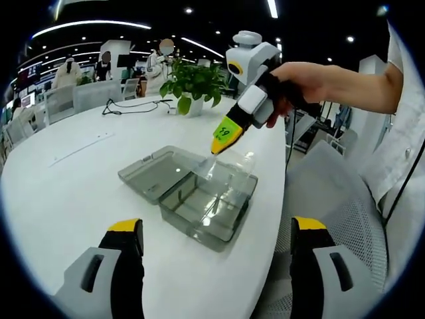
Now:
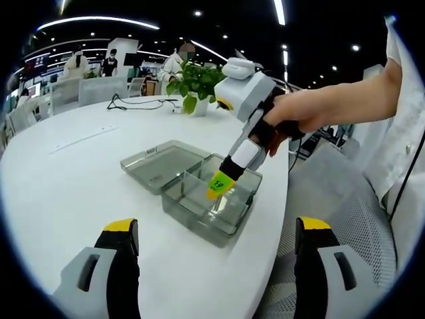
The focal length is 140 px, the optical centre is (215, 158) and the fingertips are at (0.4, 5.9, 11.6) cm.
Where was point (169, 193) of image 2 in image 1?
[165, 202]
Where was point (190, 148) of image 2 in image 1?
[186, 153]
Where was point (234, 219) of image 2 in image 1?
[230, 223]
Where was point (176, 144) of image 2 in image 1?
[172, 150]
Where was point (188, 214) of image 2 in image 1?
[185, 223]
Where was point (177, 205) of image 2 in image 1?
[174, 214]
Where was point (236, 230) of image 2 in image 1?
[232, 235]
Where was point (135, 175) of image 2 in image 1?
[133, 185]
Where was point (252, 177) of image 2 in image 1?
[247, 181]
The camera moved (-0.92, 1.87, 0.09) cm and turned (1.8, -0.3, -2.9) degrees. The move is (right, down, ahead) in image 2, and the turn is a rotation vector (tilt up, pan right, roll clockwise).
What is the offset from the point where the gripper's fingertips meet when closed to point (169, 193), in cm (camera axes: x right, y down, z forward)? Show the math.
In image 1: (165, 202)
Lens distortion: too large to triangulate
Depth ≈ 19.9 cm
Right of the camera ≈ -7.0 cm
Down from the camera ≈ 5.2 cm
Offset = (right, down, depth) - fingertips = (-7.0, 5.2, 19.9) - (0.4, 5.9, 11.6) = (-7.4, -0.7, 8.3) cm
Between the fingers? no
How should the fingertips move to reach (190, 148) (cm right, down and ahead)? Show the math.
In image 1: (186, 153)
Lens distortion: small
Without the rotation = (186, 153) rotated by (-1.8, 0.3, 2.9) degrees = (187, 156)
Parallax in y = 156 - 148 = 8 px, too small to triangulate
Depth ≈ 32.7 cm
Right of the camera = (x - centre x) × depth / focal length = (190 - 215) × 32.7 / 140 = -5.8 cm
Down from the camera = (y - centre y) × depth / focal length = (148 - 158) × 32.7 / 140 = -2.3 cm
Offset = (right, down, depth) - fingertips = (-5.8, -2.3, 32.7) - (0.4, 5.9, 11.6) = (-6.2, -8.2, 21.1) cm
Between the fingers? no
